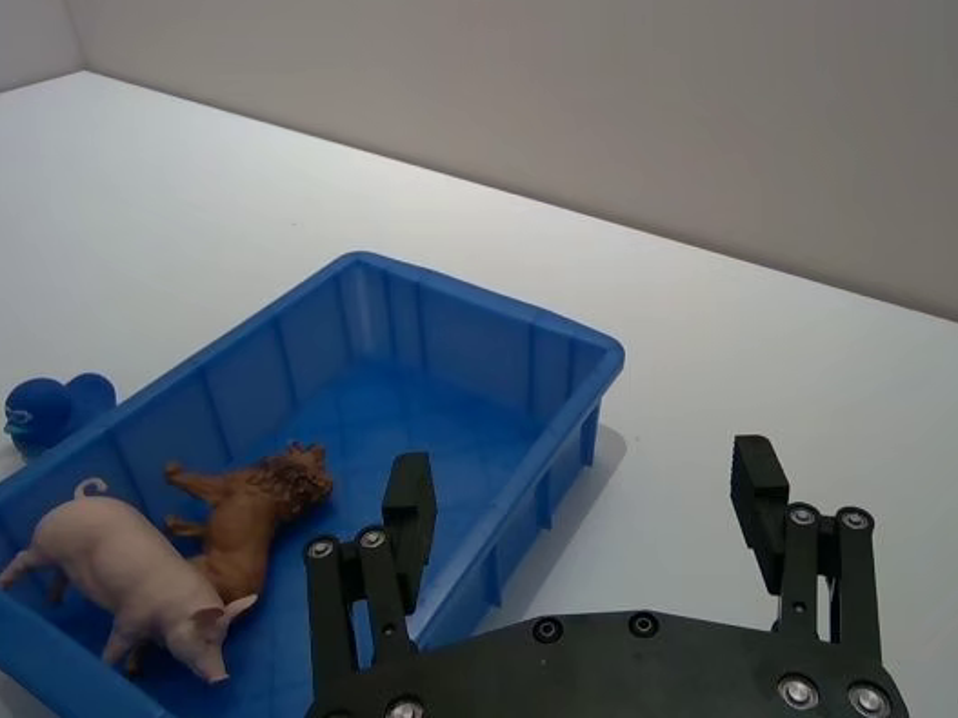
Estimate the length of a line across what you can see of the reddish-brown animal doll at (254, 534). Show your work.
Real span ≈ 5.4 cm
Edge pixels: (243, 468), (263, 589)
Span in pixels = √((263 - 243)² + (589 - 468)²) = 123 px
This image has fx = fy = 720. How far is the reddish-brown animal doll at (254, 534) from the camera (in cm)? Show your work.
Distance = focal length · real span / span in pixels = 720 · 5.4 / 123 = 31.6 cm
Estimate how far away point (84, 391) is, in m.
0.377
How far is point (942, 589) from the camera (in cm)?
33.3
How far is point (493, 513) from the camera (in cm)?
27.5
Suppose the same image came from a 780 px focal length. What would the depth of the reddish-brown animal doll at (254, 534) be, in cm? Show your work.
Distance = focal length · real span / span in pixels = 780 · 5.4 / 123 = 34.2 cm
